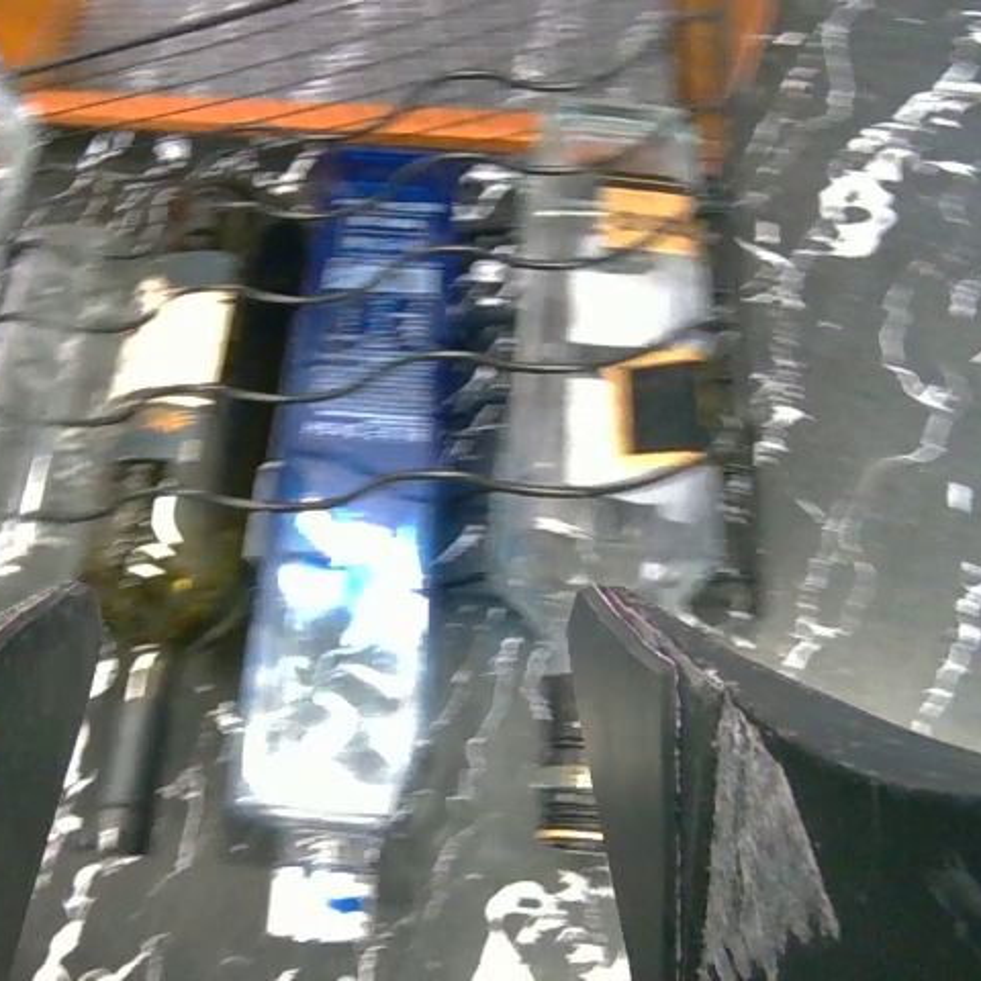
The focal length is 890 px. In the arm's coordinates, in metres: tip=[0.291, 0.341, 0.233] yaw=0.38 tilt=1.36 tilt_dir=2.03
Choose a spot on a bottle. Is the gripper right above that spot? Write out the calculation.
Bottle: pixel (166, 567)
Where the gripper would land: (565, 789)
Error right in the image ≈ -0.134 m
Error up in the image ≈ 0.083 m
Image right, in the arm's axes = (cos(yaw), sin(yaw)) = (cos(0.38), sin(0.38)) = (0.929, 0.371)
Image up, in the arm's axes = (-sin(yaw), cos(yaw)) = (-0.371, 0.929)
Move = error right × image right + error up × image up = -0.134 × (0.929, 0.371) + 0.083 × (-0.371, 0.929) = (-0.155, 0.027) m
Target = tip + move = (0.291, 0.341) + (-0.155, 0.027) = (0.136, 0.368) m
Distance to move = √((-0.155)² + 0.027²) = 0.157 m
Lined up (within 0.02 m)? 0.157 ≥ 0.02, so no
